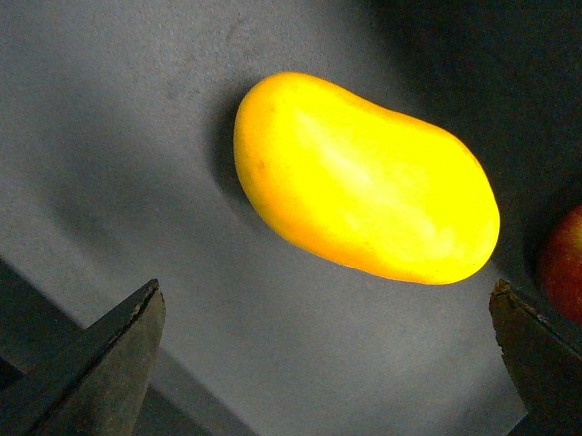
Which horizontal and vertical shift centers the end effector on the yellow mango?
Translate 0.018 metres right and 0.013 metres up.
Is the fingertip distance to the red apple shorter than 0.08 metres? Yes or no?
No
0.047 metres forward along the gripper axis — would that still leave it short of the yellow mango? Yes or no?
No
